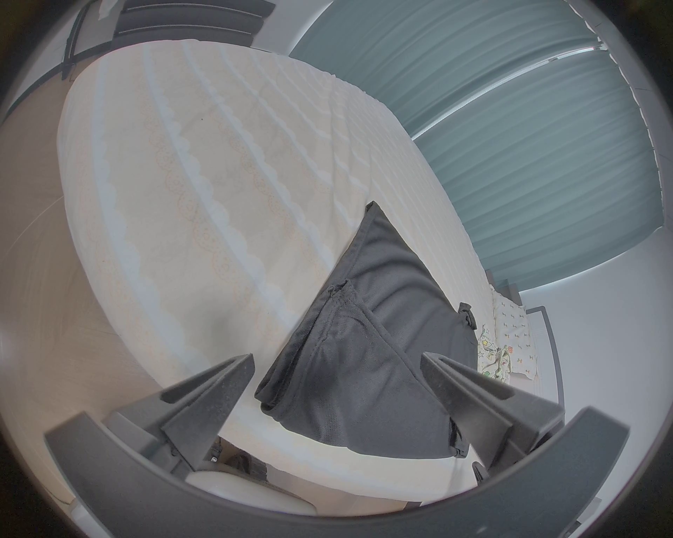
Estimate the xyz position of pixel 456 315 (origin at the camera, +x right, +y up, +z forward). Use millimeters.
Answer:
(315, -120, 413)

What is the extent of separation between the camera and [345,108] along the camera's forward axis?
1.343 ft

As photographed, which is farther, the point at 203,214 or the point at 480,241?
the point at 480,241

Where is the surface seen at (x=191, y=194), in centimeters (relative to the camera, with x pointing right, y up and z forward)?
(-11.9, 6.2, 12.1)

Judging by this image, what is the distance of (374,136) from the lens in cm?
46.8

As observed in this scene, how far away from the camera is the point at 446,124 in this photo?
102.4 centimetres

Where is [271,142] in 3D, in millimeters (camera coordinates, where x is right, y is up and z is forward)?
(-81, 162, 196)

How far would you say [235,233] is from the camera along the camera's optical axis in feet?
0.458

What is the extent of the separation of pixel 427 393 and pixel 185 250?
356 millimetres

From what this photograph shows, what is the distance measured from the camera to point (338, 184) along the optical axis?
10.06 inches

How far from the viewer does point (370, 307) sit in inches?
8.13

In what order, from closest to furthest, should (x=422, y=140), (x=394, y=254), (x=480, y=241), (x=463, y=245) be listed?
(x=394, y=254) → (x=463, y=245) → (x=422, y=140) → (x=480, y=241)

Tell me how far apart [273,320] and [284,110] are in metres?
0.318

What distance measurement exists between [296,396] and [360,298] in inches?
4.33

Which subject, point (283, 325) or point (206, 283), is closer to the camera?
point (206, 283)

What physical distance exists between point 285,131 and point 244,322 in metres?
0.256

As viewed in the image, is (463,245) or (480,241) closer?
(463,245)

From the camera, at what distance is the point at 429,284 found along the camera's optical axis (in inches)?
13.20

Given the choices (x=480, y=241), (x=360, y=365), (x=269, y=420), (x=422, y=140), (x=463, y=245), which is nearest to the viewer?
(x=269, y=420)

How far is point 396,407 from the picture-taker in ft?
0.605

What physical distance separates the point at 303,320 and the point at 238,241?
8.6 centimetres

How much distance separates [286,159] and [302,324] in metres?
0.196

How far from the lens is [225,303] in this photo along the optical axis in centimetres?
12.0
